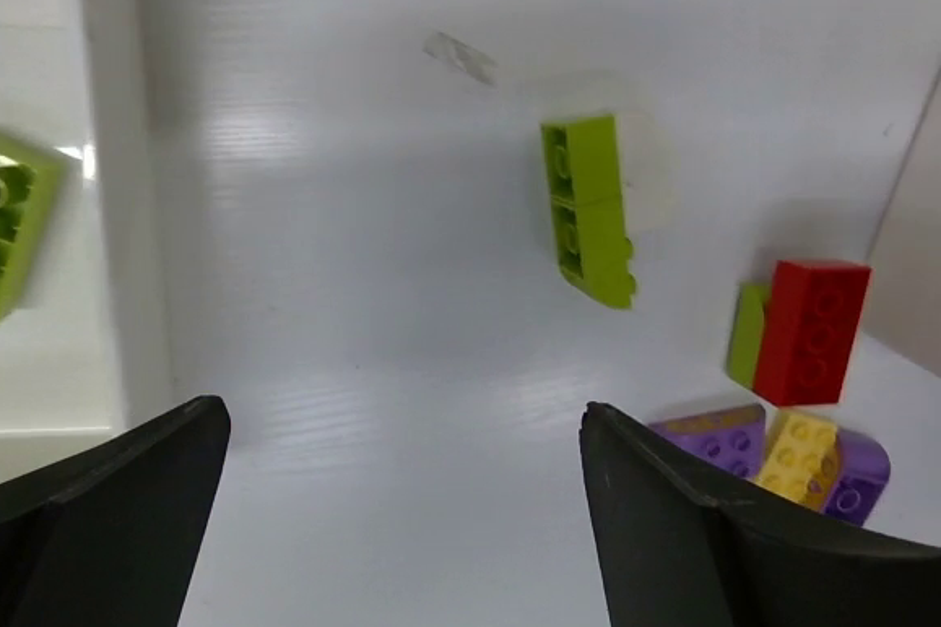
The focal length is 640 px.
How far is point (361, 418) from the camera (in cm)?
29.9
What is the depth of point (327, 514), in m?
0.31
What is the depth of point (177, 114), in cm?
24.6
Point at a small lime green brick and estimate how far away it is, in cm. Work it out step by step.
Pixel: (748, 330)
Edges: (738, 382), (756, 282)
Span in the image = sqrt((756 - 738)^2 + (382 - 282)^2) = 102 px
Real span: about 4.8 cm
Distance = focal length * real span / span in the image = 640 * 4.8 / 102 = 30.1 cm
